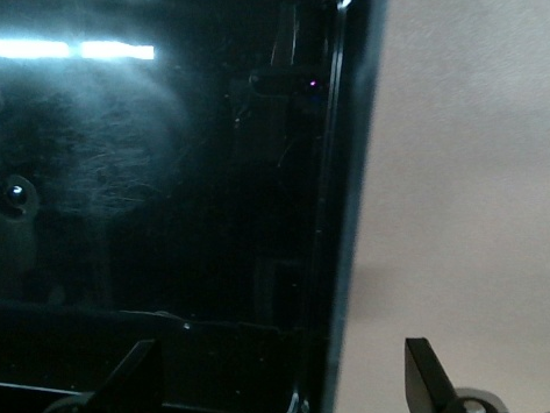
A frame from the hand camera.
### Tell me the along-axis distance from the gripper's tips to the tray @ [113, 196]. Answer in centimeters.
4.8

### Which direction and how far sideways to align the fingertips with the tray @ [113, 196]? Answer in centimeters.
left 8.0

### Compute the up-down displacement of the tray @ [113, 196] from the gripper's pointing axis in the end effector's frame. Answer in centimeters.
up 5.0

